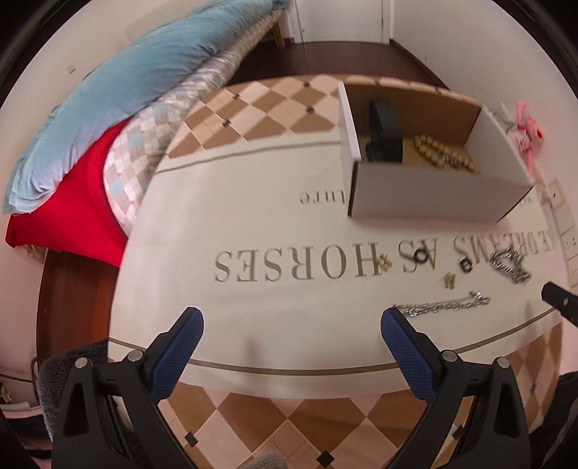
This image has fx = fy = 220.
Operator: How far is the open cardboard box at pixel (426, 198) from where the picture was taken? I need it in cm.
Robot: 15.1 centimetres
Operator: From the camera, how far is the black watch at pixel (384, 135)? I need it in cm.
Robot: 16.8 centimetres
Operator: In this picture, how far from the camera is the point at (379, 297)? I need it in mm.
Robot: 162 millimetres
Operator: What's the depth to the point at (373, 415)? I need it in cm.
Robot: 12.4 centimetres
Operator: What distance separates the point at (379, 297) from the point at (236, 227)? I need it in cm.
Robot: 14.1 centimetres
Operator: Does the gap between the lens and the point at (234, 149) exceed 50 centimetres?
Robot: No
